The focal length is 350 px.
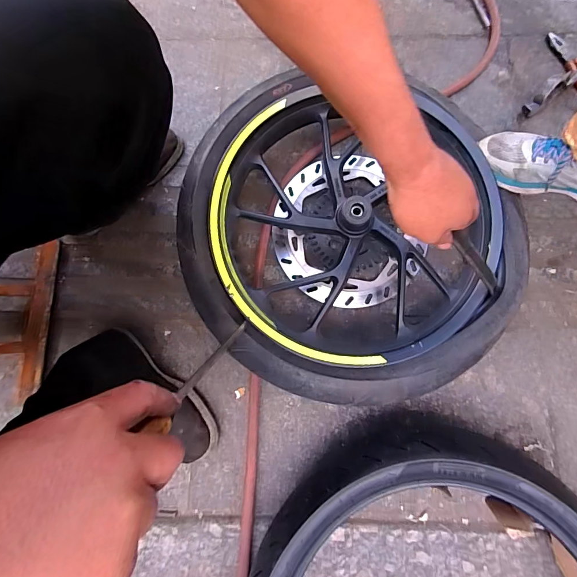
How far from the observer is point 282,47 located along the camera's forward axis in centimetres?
24.0

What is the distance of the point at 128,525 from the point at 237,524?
1.730ft

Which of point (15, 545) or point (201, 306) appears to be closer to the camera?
point (15, 545)

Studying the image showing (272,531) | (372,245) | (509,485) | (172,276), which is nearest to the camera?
(509,485)

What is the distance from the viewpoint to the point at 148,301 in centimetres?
69.5

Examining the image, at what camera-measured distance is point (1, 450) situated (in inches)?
7.47

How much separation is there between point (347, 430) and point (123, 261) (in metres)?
0.515

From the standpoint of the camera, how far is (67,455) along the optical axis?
0.192m

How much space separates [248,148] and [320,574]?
2.272 feet

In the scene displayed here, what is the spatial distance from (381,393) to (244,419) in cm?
26.0

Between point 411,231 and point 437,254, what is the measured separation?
1.120 feet

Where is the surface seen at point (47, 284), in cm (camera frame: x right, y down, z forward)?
(-43.5, -1.8, 70.7)

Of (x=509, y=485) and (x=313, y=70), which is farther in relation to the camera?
(x=509, y=485)

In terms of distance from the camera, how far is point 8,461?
0.607ft

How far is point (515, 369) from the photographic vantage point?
591 mm

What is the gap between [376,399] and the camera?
52.1 centimetres

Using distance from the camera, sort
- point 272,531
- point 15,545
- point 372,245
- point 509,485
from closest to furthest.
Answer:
point 15,545 → point 509,485 → point 272,531 → point 372,245

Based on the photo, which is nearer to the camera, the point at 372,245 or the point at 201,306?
the point at 201,306

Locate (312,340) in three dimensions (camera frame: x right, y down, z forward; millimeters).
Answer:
(40, 73, 535)

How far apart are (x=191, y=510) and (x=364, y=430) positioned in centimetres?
31.5

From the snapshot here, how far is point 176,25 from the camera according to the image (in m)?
0.746

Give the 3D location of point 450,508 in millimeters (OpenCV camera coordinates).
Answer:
(271, 352, 596)

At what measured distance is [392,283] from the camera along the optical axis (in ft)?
2.025
